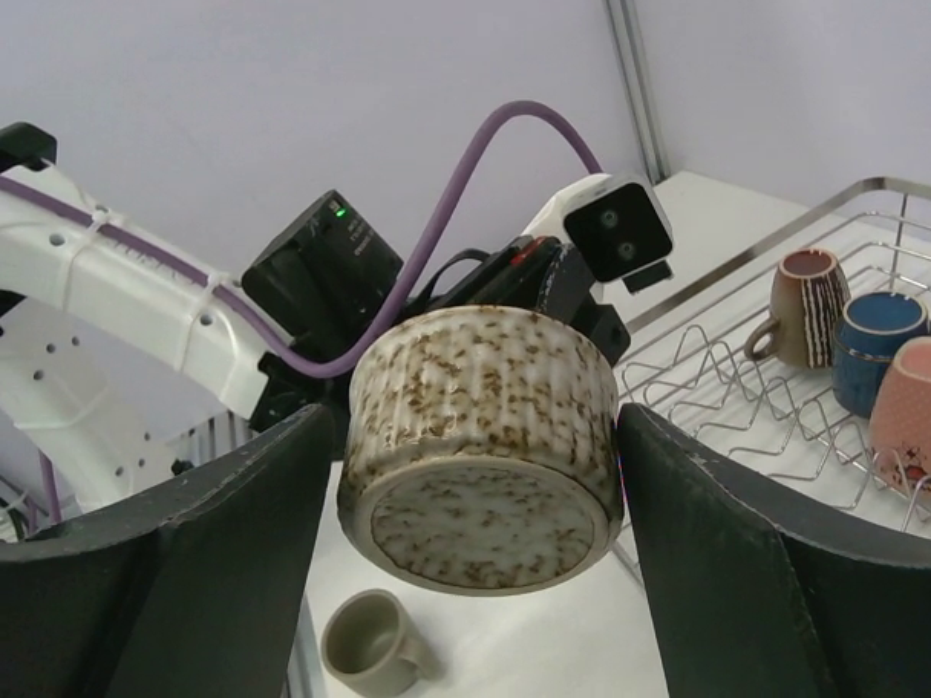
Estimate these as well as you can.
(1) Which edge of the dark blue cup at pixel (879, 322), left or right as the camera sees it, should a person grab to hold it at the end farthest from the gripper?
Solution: Right
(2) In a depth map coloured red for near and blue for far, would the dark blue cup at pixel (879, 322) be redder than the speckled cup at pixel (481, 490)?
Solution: No
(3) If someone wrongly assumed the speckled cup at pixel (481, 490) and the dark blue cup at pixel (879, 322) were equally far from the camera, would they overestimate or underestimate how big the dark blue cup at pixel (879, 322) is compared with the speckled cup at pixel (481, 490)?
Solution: Underestimate
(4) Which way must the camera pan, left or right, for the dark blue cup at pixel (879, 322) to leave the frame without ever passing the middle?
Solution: Left
